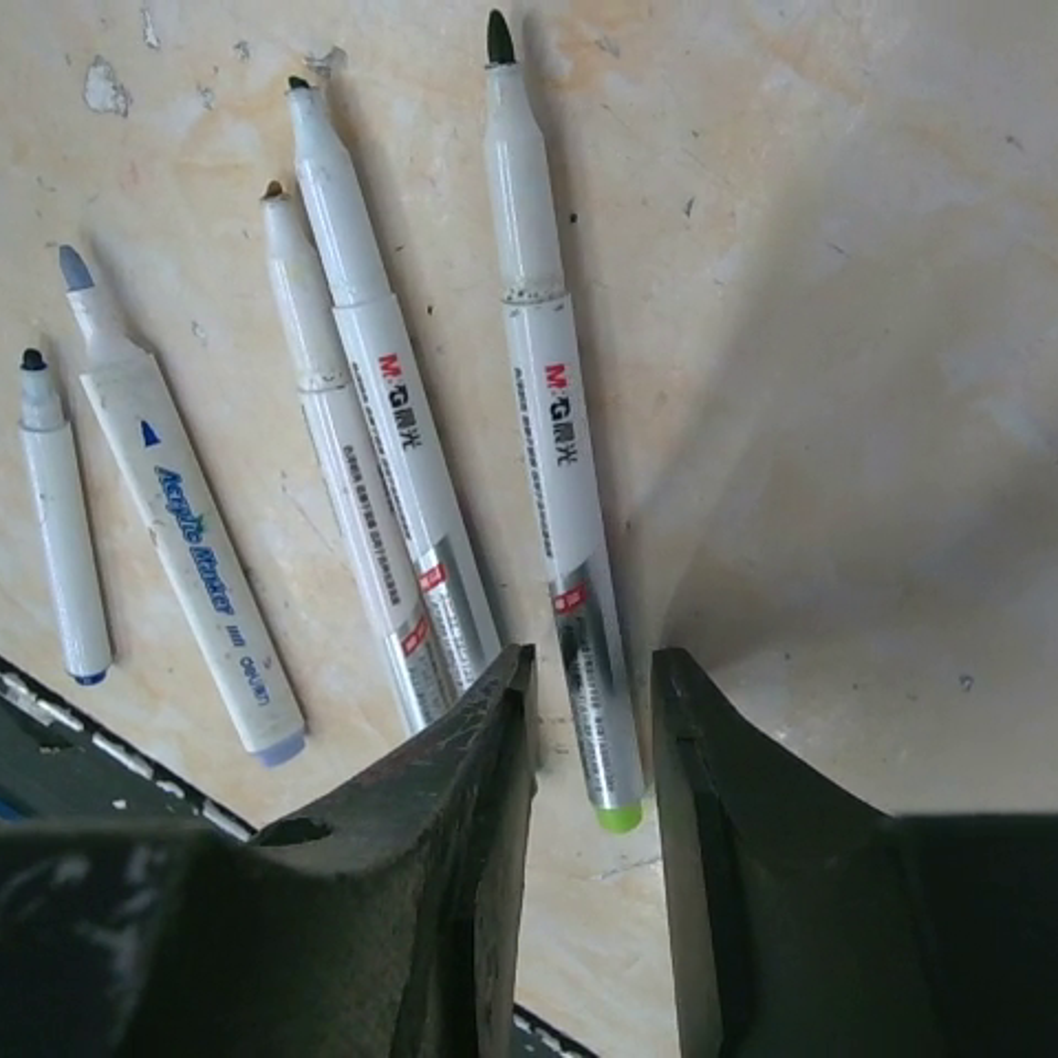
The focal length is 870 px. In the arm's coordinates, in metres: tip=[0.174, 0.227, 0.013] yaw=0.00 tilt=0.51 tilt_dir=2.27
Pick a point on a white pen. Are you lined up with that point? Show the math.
White pen: at (541, 329)
Going straight down, the gripper lands at: (599, 653)
Error right in the image ~ -0.007 m
Error up in the image ~ 0.056 m
Image right, in the arm's axes = (cos(yaw), sin(yaw)) = (cos(0.00), sin(0.00)) = (1.000, 0.000)
Image up, in the arm's axes = (-sin(yaw), cos(yaw)) = (0.000, 1.000)
Move = error right * image right + error up * image up = -0.007 * (1.000, 0.000) + 0.056 * (0.000, 1.000) = (-0.007, 0.056) m
Target = tip + move = (0.174, 0.227) + (-0.007, 0.056) = (0.167, 0.283) m
Distance to move = sqrt((-0.007)**2 + 0.056**2) = 0.056 m
Lined up (within 0.02 m)? 0.056 >= 0.02, so no
